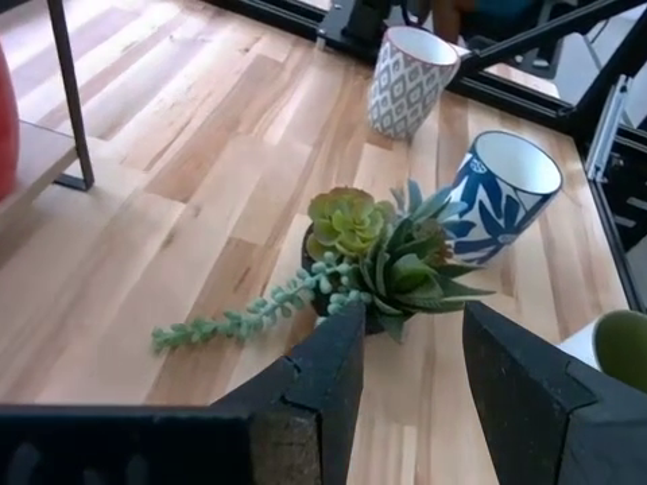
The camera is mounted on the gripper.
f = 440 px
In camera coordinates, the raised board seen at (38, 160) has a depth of 0.296 m.
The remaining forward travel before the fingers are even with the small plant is 0.151 m.
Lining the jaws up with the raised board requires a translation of 0.245 m to the left and 0.010 m up.
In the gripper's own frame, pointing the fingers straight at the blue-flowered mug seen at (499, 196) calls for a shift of 0.086 m to the right and 0.027 m down.
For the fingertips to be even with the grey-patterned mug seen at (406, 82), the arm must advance 0.408 m.
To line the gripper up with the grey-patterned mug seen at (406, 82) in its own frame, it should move 0.017 m to the right and 0.061 m up.
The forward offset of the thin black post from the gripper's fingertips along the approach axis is 0.210 m.
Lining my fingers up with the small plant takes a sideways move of 0.012 m to the left.
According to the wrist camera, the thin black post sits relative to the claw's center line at 0.053 m up.
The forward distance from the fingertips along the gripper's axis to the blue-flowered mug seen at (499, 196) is 0.252 m.
